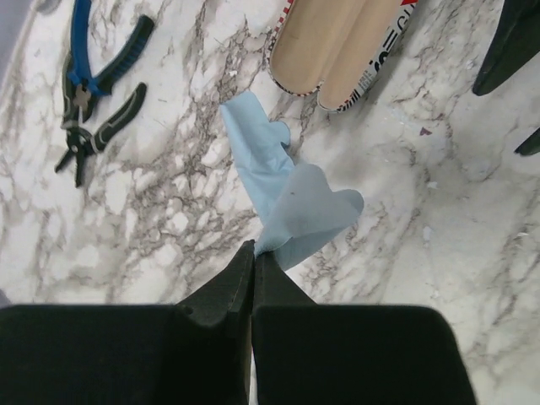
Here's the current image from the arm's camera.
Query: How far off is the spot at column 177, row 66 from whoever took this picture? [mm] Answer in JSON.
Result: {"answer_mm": 367}
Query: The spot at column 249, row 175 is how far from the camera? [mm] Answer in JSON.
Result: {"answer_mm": 319}
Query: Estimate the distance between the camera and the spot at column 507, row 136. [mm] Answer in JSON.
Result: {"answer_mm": 262}
